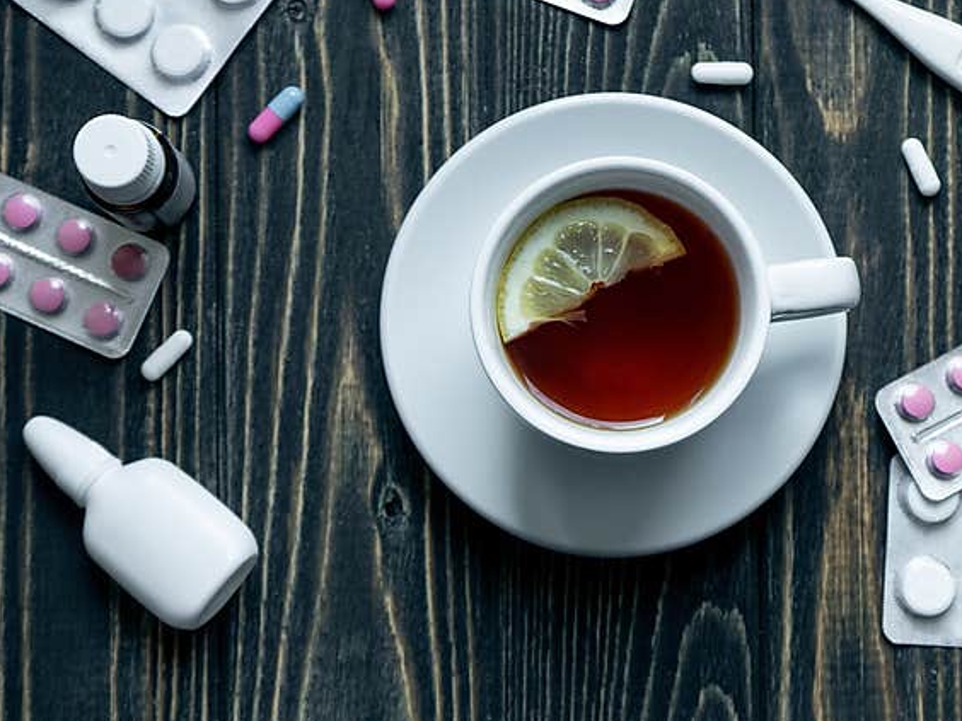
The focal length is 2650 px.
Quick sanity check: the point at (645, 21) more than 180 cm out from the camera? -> nope
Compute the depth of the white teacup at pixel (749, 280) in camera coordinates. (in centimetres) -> around 78.6 cm
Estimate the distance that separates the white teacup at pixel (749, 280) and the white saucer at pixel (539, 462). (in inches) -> around 3.4 in
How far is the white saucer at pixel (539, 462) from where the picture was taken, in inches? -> around 32.0 in
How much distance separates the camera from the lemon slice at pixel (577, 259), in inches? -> around 31.5 in
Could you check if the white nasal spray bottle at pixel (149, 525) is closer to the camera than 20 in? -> nope
